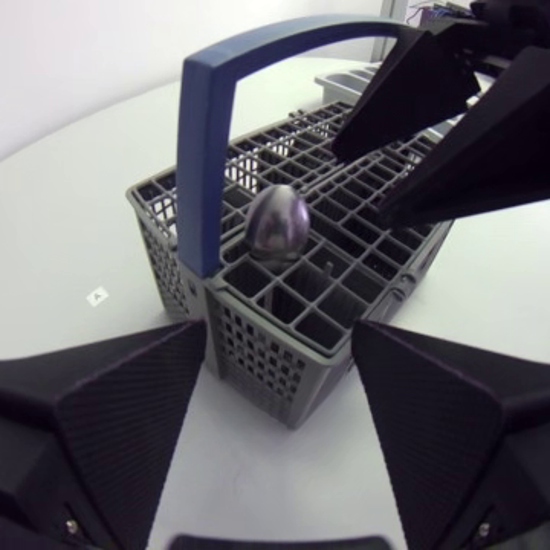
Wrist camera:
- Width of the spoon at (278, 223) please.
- 2.8 cm.
